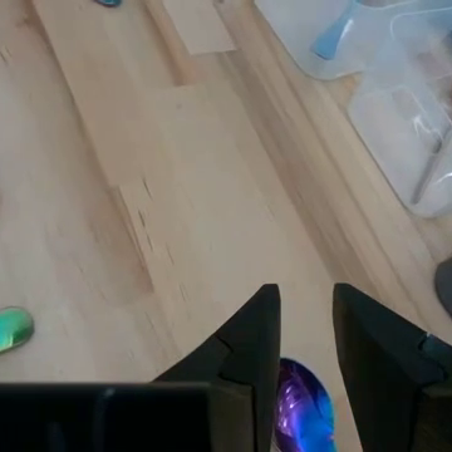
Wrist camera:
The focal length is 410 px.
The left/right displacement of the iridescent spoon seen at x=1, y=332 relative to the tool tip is 14.4 cm to the left.
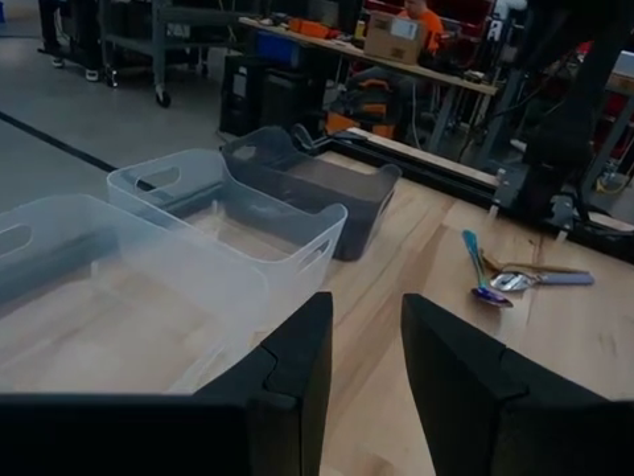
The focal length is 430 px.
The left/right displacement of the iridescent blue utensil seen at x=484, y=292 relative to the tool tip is 15.3 cm to the right.
